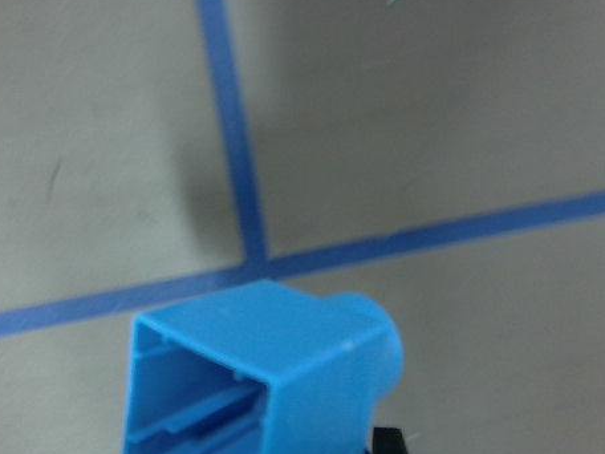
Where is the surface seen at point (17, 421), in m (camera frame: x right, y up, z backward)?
(-0.117, -0.080, -0.251)

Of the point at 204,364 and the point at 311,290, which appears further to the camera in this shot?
the point at 311,290

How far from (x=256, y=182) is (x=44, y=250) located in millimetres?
87

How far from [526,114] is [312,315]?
0.140m

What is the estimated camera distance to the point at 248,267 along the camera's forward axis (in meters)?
0.245

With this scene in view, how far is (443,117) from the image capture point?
24.0 centimetres

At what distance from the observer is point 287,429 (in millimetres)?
121

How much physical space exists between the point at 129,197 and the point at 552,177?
6.59 inches

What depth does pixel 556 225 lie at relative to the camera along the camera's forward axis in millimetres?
247

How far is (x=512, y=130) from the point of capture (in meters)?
0.242

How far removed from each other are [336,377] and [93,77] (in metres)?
0.157

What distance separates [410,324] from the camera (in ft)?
0.819

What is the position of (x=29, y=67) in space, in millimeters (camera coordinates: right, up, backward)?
(-102, 60, -230)

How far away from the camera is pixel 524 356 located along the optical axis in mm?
254

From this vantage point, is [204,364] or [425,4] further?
[425,4]

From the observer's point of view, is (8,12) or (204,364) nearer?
(204,364)

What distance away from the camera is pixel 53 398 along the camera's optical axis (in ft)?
0.820
